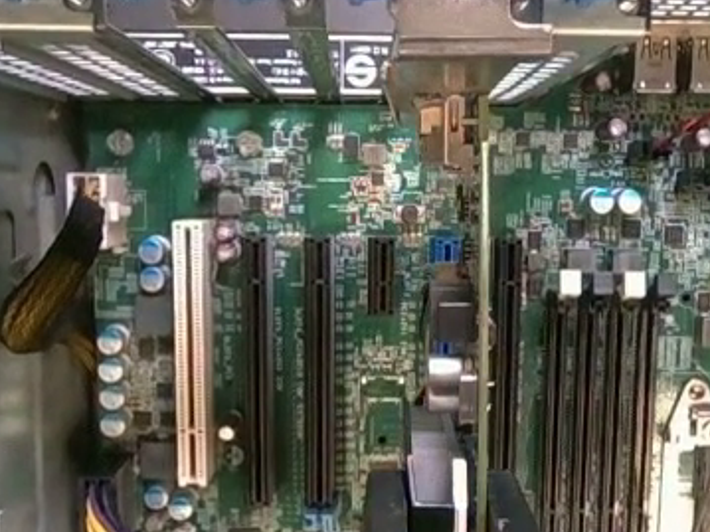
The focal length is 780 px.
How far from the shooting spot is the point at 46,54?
17.1cm

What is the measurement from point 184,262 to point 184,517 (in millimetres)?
86

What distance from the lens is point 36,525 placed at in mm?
234

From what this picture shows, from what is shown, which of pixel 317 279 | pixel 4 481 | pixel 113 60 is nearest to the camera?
pixel 113 60

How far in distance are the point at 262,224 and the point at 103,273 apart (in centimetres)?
5.5

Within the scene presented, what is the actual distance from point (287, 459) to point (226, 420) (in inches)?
0.98

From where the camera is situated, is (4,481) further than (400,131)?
No

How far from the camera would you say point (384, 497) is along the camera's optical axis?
0.136m

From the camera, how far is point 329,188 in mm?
257

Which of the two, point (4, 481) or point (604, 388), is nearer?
point (4, 481)

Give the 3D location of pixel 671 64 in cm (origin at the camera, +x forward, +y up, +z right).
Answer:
(23.6, 6.2, 9.7)

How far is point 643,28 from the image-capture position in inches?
5.70

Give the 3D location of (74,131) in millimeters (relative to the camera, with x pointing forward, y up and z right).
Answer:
(260, 44, -92)

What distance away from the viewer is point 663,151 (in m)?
0.236

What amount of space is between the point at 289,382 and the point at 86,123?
108 millimetres

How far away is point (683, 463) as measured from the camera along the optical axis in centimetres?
26.1

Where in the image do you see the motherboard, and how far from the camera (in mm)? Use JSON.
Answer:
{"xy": [345, 200], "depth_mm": 257}

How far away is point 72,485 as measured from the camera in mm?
260

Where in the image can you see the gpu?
(455, 356)
